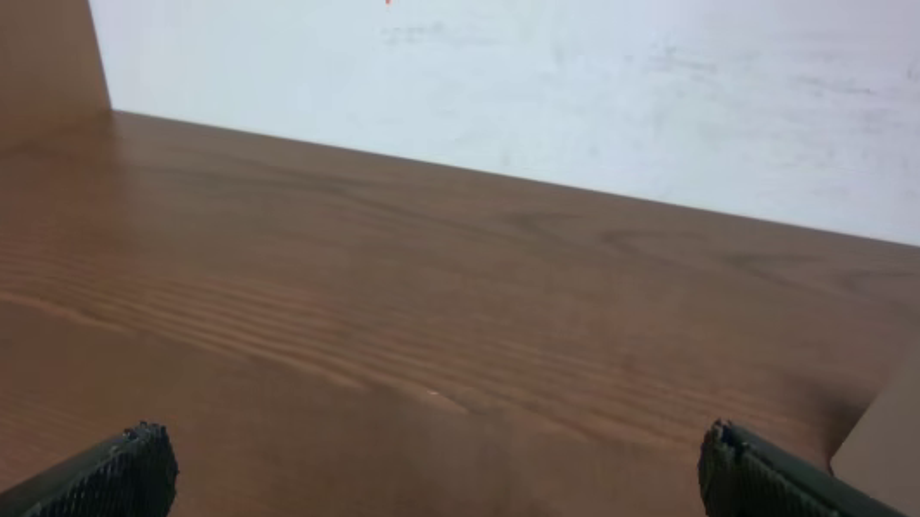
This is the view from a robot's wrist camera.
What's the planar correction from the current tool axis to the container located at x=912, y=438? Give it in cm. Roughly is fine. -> It's 22 cm to the right and 11 cm down.
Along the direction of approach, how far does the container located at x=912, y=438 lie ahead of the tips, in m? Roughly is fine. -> Roughly 0.12 m ahead of the tips.
